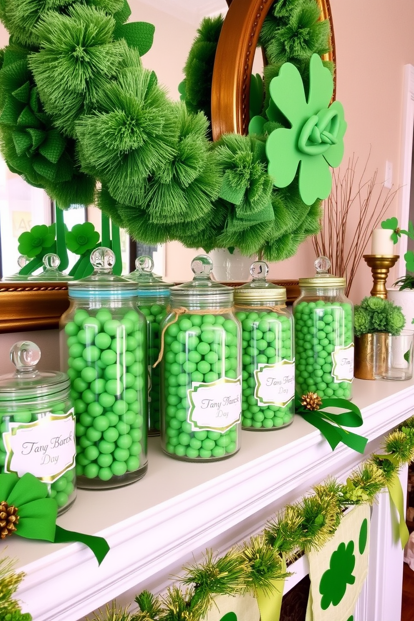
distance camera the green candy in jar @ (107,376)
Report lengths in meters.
0.755 meters

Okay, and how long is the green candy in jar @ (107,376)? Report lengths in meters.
0.289 meters

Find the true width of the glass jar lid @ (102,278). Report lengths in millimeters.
83 millimeters

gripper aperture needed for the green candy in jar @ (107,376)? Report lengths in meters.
0.093 meters

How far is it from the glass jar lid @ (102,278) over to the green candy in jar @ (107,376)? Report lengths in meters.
0.126 meters

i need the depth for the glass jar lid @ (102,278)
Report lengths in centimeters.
79.5 centimeters

